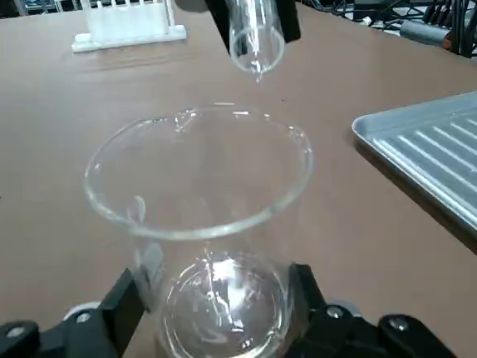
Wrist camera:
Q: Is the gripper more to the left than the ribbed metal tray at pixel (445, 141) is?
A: yep
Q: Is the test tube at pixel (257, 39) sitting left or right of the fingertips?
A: Pretty sure it's right.
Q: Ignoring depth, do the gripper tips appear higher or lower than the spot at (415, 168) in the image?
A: In the image, the gripper tips appear lower than the spot at (415, 168).
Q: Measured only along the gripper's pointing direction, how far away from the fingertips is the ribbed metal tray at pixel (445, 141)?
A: It's 13.4 cm.
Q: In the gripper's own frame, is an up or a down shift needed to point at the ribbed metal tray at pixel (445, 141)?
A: Move up.
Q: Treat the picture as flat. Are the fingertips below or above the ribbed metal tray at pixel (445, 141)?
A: In the picture, the fingertips are below the ribbed metal tray at pixel (445, 141).
